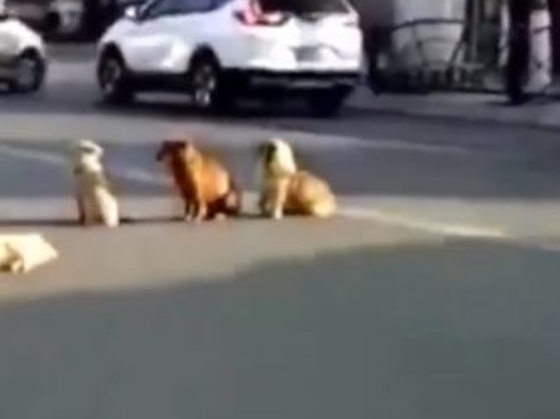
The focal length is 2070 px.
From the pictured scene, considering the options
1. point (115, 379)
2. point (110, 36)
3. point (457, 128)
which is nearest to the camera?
point (115, 379)

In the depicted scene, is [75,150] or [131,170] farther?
[131,170]

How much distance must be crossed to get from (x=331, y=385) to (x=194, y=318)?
181cm

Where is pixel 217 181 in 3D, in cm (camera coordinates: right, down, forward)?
(-42, -19, 1374)

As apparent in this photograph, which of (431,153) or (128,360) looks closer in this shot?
(128,360)

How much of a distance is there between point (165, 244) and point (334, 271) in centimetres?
162

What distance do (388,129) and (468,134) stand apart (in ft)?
3.69

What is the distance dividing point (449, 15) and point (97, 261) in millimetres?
20509

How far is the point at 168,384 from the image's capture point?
825cm

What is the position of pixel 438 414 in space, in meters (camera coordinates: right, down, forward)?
(0.58, 0.76, 7.64)

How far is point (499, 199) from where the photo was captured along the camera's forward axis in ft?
49.0

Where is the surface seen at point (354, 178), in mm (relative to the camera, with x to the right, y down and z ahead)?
(597, -253, 16649)

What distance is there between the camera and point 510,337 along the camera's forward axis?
30.1 ft

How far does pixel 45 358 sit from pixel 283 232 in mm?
4333

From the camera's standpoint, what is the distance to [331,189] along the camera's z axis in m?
15.6

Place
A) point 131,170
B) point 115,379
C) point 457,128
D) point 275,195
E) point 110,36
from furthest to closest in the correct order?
1. point 110,36
2. point 457,128
3. point 131,170
4. point 275,195
5. point 115,379

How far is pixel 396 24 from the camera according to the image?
100ft

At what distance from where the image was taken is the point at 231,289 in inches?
423

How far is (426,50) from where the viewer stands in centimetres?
3024

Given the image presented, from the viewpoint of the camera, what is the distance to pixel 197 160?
1363 centimetres

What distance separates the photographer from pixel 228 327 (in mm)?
9583

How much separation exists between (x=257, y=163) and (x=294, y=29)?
8.15 m

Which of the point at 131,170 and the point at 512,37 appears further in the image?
the point at 512,37
